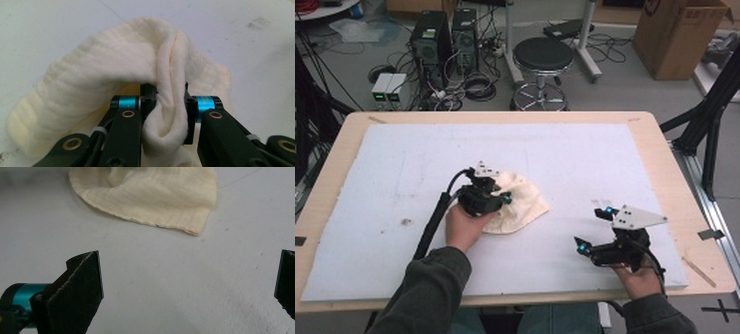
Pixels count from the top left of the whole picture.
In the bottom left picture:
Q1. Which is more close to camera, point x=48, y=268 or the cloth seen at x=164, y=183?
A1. point x=48, y=268

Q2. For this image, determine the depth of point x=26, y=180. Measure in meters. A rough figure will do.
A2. approximately 0.29 m

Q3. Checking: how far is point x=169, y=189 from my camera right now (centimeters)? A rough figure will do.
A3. approximately 23 cm

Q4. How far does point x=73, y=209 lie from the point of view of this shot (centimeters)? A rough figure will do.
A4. approximately 25 cm

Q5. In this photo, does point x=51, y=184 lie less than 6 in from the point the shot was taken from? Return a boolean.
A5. false

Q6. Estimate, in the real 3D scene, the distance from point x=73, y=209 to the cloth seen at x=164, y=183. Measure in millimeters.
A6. approximately 103 mm

